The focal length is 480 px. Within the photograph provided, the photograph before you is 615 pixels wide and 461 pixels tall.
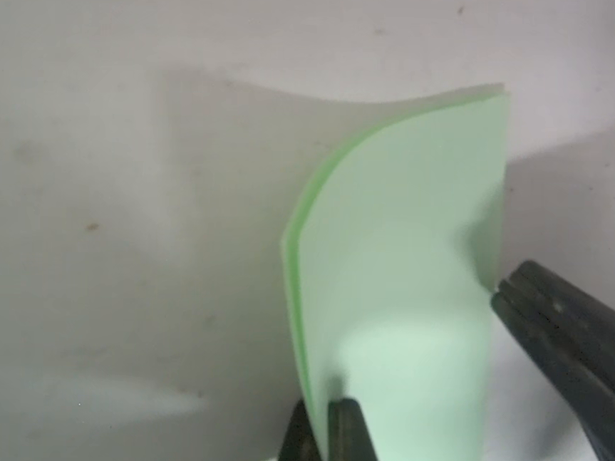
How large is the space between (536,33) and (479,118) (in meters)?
0.017

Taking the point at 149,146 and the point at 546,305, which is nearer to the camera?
the point at 149,146

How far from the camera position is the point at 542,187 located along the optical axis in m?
0.099

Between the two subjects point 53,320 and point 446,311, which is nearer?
point 53,320

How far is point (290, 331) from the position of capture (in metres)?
0.092

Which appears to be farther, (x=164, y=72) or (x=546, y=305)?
(x=546, y=305)

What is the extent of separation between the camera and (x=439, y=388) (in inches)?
4.51

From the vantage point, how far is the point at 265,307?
0.286 feet

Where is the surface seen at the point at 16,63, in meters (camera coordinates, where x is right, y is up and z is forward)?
(-0.034, 0.018, 0.055)

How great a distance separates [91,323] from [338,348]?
0.144 ft

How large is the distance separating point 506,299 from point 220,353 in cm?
5.9

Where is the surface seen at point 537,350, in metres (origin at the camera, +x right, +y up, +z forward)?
(0.047, -0.022, 0.100)

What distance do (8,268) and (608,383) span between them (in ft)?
0.332

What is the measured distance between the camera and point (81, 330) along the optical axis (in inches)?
2.98

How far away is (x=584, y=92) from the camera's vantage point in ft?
0.297

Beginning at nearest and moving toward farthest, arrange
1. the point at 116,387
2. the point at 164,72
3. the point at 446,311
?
the point at 164,72, the point at 116,387, the point at 446,311

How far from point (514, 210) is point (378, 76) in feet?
0.152

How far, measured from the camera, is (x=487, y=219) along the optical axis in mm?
96

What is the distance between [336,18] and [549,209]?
66 mm

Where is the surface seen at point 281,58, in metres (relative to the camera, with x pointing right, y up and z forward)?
(-0.004, 0.023, 0.065)

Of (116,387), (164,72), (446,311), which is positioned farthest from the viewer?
(446,311)

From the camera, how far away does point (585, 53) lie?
0.282 feet

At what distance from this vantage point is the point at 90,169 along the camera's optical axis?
0.064 meters
